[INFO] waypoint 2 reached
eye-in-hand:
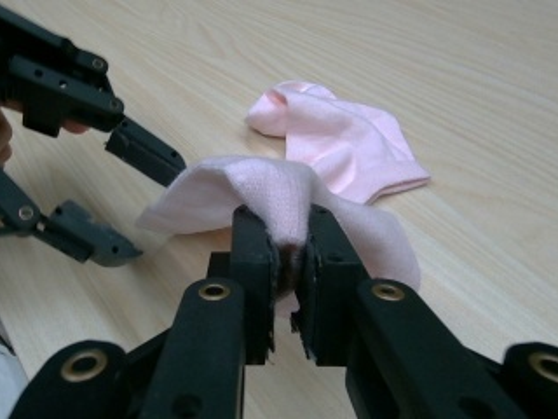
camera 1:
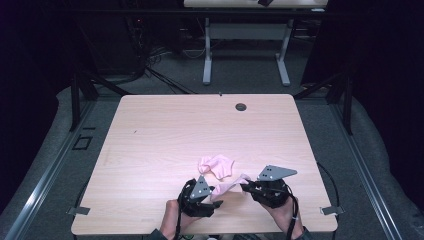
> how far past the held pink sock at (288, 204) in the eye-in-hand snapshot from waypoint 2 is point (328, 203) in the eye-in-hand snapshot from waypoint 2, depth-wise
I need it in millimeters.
36 mm.
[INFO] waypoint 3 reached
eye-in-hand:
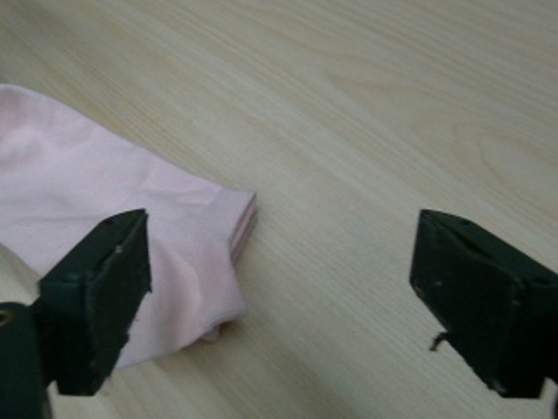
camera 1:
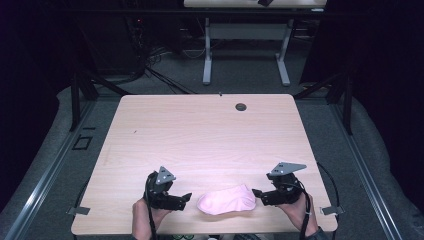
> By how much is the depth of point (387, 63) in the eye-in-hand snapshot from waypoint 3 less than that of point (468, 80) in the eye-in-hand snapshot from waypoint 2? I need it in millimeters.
67 mm.
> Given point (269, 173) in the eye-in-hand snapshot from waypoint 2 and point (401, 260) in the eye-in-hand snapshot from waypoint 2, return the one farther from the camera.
Point (401, 260) in the eye-in-hand snapshot from waypoint 2.
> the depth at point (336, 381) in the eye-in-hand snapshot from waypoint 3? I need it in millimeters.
157 mm.
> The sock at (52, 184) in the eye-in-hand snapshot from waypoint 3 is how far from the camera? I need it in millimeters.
191 mm.
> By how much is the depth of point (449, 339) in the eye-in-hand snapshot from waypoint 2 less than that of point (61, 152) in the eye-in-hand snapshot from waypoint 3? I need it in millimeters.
138 mm.
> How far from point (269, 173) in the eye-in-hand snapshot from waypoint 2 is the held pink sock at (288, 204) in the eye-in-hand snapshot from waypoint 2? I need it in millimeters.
11 mm.
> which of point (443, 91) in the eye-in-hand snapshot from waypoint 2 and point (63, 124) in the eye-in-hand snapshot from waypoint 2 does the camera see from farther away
Point (443, 91) in the eye-in-hand snapshot from waypoint 2.
